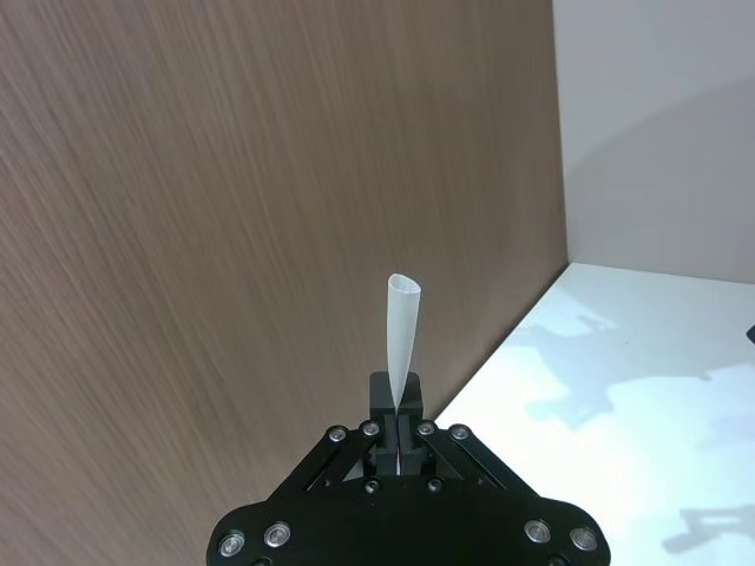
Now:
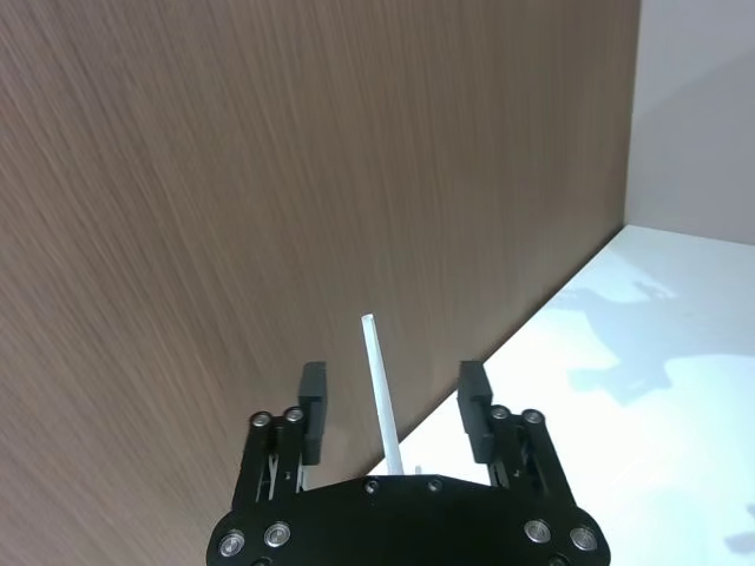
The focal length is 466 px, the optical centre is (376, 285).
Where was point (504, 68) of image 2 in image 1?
[443, 148]
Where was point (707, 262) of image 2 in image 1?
[640, 293]
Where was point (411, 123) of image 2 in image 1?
[365, 203]
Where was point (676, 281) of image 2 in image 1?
[615, 312]
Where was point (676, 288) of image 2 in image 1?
[615, 319]
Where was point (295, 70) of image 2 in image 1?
[265, 175]
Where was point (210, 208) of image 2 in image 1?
[199, 295]
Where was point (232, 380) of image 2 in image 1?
[224, 441]
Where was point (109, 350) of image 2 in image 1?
[118, 426]
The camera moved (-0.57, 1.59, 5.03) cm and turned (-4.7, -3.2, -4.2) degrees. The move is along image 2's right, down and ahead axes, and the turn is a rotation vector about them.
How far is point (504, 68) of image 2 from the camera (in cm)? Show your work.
Match in image 1: (443, 148)
Lens distortion: small
Corrected for the turn = (443, 148) rotated by (4.7, 3.2, 4.2) degrees = (484, 110)
Shift in y = 110 - 68 = 42 px
Pixels from centre = 110 - 285 = -175 px
Depth = (focal length · move down - pixels from centre · move ahead) / shift = (466 · 1.59 - (-175) · 5.03) / 42 = (740.94 - (-880.25)) / 42 = 1621.19 / 42 = 38.6 cm
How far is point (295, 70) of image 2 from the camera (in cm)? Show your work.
Match in image 1: (265, 175)
Lens distortion: small
Corrected for the turn = (265, 175) rotated by (4.7, 3.2, 4.2) degrees = (300, 128)
Shift in y = 128 - 70 = 58 px
Pixels from centre = 128 - 285 = -157 px
Depth = (focal length · move down - pixels from centre · move ahead) / shift = (466 · 1.59 - (-157) · 5.03) / 58 = (740.94 - (-789.71)) / 58 = 1530.65 / 58 = 26.4 cm
